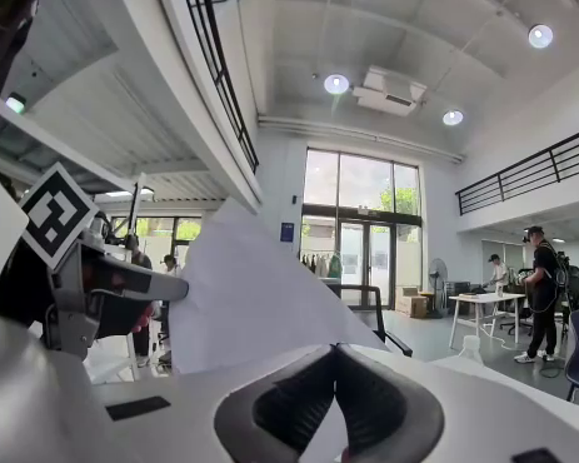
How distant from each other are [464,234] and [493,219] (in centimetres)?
137.4

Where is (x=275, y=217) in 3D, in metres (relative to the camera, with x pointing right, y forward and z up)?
(-0.371, 5.156, 0.385)

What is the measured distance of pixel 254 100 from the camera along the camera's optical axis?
4972 millimetres

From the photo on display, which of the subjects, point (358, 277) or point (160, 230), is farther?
point (160, 230)

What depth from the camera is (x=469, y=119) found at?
14.308 ft

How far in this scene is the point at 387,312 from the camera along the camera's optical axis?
4590mm

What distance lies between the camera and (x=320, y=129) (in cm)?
537.3

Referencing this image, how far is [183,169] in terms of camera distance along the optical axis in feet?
11.195

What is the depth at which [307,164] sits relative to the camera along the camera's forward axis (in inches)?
221.89

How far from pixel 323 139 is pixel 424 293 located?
562.1 centimetres

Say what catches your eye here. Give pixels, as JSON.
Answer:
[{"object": "paper", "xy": [251, 289]}]

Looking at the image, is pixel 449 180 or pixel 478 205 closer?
pixel 478 205

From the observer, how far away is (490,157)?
3643 mm

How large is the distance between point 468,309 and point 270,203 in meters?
6.212

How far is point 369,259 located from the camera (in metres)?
5.149

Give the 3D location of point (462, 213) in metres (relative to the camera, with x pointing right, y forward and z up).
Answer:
(5.889, 4.874, 0.787)

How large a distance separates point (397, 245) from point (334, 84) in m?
4.895
